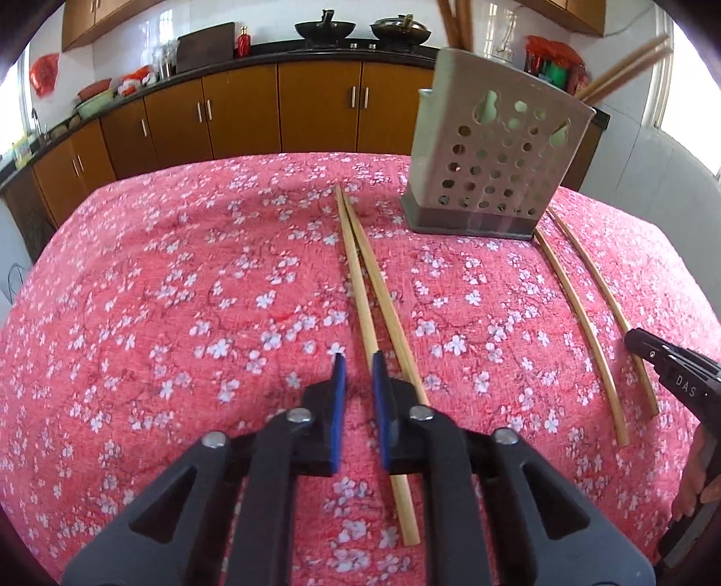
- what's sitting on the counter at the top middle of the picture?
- those are two dark pans with lids.
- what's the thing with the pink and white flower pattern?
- it's a floral tablecloth covering the table.
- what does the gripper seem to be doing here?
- picking up chopsticks
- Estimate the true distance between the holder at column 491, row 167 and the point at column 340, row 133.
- Somewhere around 123.1 cm.
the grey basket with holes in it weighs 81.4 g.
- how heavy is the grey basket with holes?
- it weighs 81.4 g.
